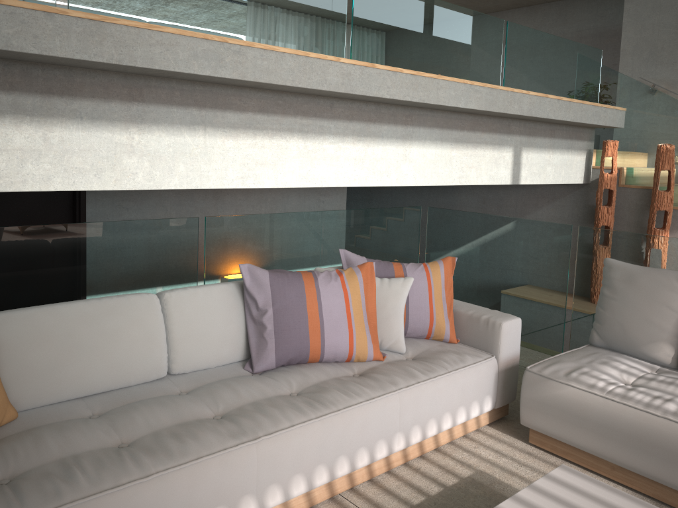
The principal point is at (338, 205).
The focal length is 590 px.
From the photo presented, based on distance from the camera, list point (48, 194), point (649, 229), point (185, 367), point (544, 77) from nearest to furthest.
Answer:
1. point (185, 367)
2. point (48, 194)
3. point (544, 77)
4. point (649, 229)

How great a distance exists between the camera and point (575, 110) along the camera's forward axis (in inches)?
203

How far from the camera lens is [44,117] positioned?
8.66 feet

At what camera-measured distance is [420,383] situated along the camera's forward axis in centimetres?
267

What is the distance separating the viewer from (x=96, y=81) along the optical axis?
2.77 meters

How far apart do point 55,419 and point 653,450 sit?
2.40 metres

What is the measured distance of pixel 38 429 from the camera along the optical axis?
2089mm

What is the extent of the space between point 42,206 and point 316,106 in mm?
2264

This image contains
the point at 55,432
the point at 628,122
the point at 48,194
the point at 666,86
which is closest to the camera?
the point at 55,432

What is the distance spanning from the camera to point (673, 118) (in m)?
5.57

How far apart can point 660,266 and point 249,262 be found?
2.67 metres

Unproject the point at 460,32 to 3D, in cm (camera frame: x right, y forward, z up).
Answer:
(91, 436, 128)

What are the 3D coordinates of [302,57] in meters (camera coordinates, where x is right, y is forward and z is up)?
(-0.20, 3.18, 0.80)

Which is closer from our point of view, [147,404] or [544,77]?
[147,404]

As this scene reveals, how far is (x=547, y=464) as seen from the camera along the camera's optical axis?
2.77 metres

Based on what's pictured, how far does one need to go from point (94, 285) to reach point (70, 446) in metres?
1.51

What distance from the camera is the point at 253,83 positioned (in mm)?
3099

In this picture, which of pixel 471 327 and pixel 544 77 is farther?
pixel 544 77

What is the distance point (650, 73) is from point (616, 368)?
522 centimetres

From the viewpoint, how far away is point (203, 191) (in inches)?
198

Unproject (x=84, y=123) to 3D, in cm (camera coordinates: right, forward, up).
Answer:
(-120, 275, 38)

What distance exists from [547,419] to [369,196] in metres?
5.97
